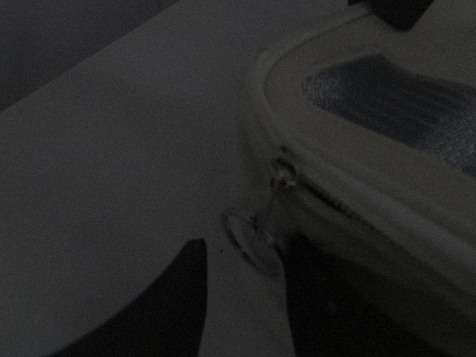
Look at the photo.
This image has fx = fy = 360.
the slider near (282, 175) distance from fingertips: 3.8 cm
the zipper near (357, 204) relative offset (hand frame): 2.6 cm right / 3.6 cm up / 2.0 cm back
